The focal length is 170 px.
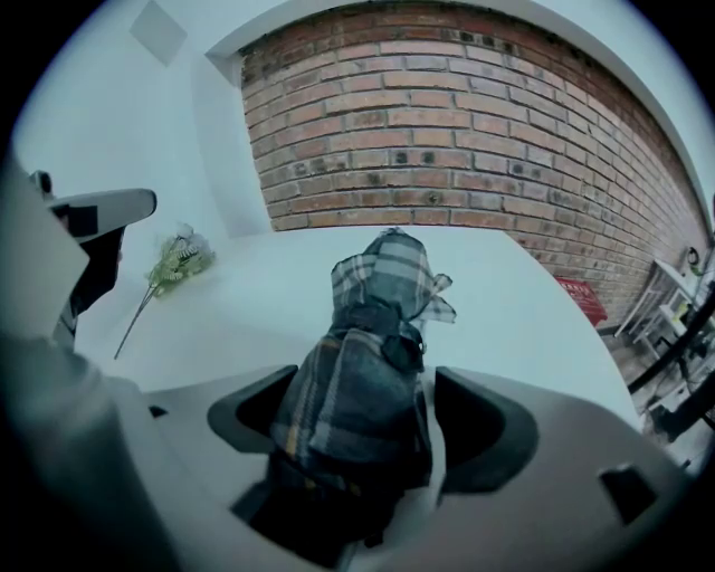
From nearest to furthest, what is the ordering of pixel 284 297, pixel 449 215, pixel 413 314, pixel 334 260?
pixel 413 314 < pixel 284 297 < pixel 334 260 < pixel 449 215

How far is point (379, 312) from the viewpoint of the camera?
93 millimetres

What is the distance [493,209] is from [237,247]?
74.7 cm

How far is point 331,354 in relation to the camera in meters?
0.077

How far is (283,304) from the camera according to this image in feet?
0.575

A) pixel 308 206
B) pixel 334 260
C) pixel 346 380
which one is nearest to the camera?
pixel 346 380

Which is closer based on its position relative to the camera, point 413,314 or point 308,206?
point 413,314

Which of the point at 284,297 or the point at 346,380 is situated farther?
the point at 284,297

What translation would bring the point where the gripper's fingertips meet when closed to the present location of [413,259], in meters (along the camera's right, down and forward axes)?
(0.039, -0.070, -0.002)

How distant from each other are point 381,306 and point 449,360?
69 mm

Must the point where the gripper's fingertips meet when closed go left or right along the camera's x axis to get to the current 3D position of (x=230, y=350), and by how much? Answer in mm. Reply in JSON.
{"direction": "left", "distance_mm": 119}

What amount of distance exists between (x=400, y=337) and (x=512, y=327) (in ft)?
0.396

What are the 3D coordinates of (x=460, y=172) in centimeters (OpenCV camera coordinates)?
(28.4, -33.2, 39.8)

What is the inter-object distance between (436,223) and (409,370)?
535mm

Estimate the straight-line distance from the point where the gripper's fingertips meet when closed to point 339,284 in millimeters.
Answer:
55

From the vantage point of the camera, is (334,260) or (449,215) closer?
(334,260)

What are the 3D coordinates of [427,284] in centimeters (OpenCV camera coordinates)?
(4.1, -0.1, 10.5)

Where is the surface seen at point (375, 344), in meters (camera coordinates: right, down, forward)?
(0.006, 0.029, 0.080)

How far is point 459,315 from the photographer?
0.141 metres

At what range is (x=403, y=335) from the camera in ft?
0.281

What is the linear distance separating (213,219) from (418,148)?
64.3 centimetres

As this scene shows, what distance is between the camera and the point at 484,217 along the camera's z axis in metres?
0.456

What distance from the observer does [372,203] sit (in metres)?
0.506

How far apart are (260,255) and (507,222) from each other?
0.716 meters

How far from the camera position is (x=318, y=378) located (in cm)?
7.0

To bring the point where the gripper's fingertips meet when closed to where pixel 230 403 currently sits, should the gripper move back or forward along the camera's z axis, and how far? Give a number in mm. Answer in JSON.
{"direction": "back", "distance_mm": 55}

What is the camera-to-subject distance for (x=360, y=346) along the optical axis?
0.077 metres
